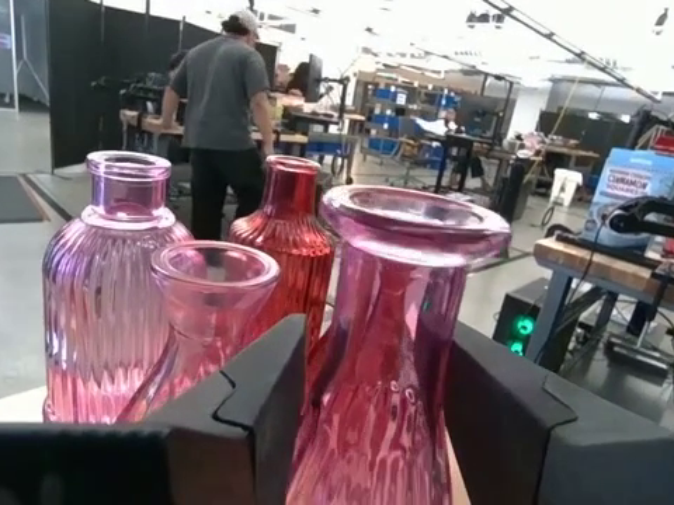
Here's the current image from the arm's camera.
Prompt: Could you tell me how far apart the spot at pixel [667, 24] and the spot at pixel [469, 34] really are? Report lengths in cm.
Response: Just about 193.3 cm.

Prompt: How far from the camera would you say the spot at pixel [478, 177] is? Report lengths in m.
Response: Roughly 5.395 m from the viewpoint.

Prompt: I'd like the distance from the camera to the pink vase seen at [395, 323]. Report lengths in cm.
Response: The depth is 8.8 cm.

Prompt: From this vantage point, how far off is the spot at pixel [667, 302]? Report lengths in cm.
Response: Roughly 119.4 cm.

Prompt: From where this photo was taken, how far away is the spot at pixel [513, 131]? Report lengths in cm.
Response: About 549.2 cm from the camera.

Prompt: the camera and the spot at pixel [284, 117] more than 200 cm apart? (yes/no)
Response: Yes.

